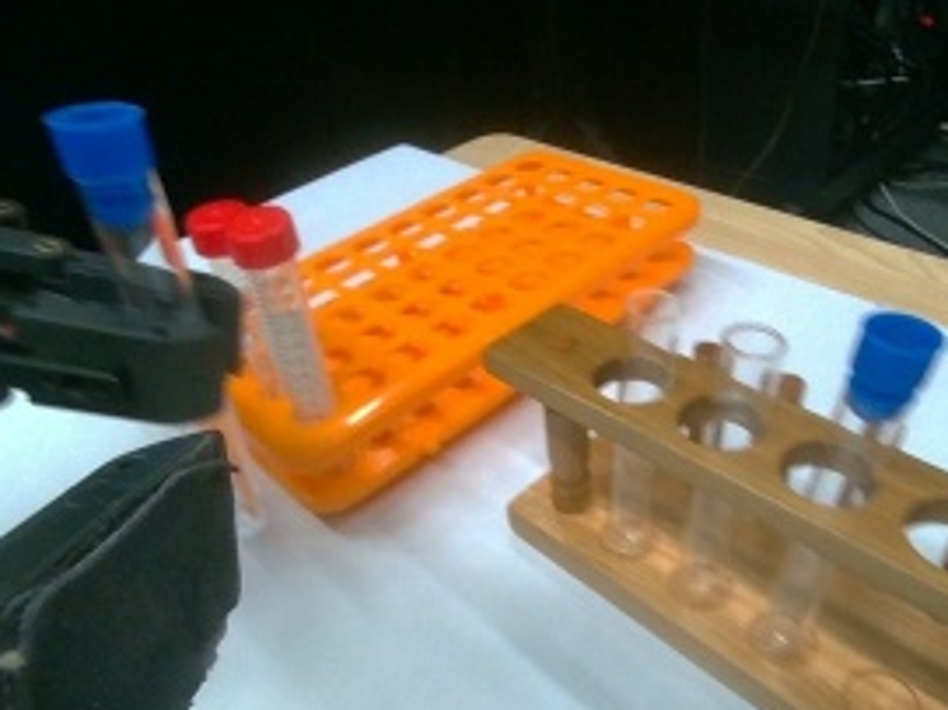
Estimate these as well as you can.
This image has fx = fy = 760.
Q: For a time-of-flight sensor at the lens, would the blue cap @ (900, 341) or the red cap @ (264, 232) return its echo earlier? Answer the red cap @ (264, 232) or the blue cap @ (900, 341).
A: The blue cap.
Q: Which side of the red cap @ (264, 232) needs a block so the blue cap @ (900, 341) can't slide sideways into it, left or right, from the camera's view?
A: Right.
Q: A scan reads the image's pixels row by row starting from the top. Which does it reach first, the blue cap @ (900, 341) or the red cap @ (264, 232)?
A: The red cap.
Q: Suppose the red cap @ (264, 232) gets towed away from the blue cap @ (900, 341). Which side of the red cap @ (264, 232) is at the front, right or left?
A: Left.
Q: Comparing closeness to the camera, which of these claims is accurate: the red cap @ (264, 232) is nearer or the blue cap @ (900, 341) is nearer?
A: The blue cap is nearer.
